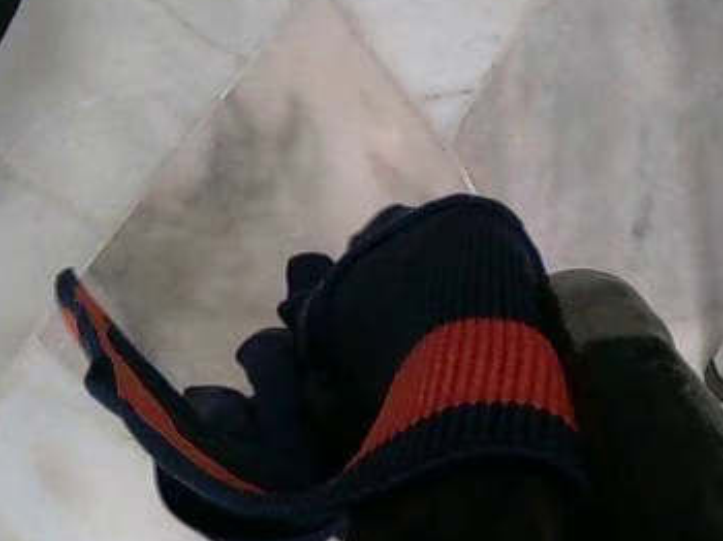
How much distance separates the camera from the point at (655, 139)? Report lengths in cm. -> 69.8 cm
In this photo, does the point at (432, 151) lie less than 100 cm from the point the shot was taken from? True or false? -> true
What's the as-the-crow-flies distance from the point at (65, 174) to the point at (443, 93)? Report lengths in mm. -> 310 mm
